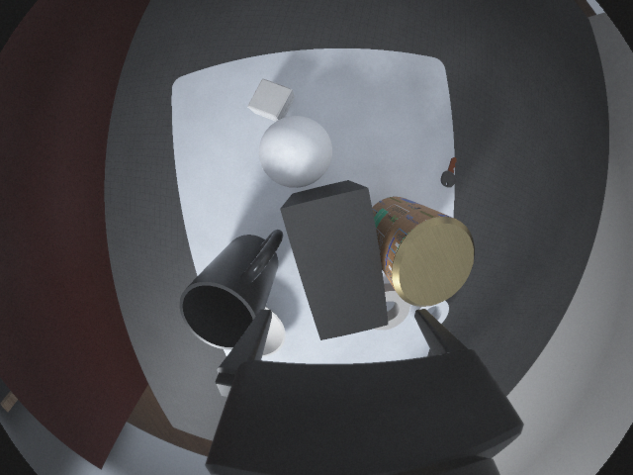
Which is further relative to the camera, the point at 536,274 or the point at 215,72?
the point at 536,274

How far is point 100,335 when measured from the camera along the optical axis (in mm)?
357

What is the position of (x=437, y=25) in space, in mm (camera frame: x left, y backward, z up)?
(-157, -173, 275)

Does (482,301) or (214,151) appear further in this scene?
(482,301)

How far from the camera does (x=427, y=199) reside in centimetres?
24.4

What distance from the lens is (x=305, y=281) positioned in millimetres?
171

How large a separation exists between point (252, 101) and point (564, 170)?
1.695ft

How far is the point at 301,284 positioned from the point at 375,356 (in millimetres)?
176

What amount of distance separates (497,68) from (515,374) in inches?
29.08

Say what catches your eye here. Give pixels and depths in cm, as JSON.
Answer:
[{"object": "mug", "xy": [220, 306], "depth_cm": 20.9}, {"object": "ball", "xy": [295, 151], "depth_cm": 16.6}, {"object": "key", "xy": [449, 174], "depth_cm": 23.2}, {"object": "can", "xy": [422, 250], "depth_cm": 14.5}, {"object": "block", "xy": [337, 257], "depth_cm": 16.5}]

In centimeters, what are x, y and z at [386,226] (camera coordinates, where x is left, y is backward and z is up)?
(-5.8, -18.4, 0.9)

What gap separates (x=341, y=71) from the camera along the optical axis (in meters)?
0.200

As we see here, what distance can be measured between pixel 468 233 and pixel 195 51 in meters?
0.344

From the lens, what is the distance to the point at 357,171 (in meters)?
0.235

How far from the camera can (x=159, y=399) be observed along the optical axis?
0.384 meters

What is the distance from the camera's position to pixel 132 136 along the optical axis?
21.1 cm

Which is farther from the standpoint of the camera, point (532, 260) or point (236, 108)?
point (532, 260)

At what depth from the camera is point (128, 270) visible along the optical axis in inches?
10.62
